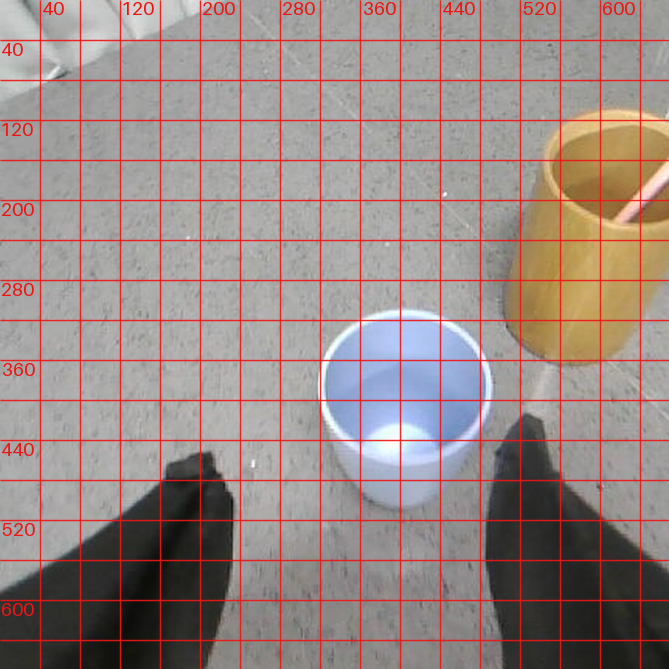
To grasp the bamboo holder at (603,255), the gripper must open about 0.079 m.
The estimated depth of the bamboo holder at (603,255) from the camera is 0.366 m.
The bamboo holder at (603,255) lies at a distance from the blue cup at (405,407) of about 0.133 m.
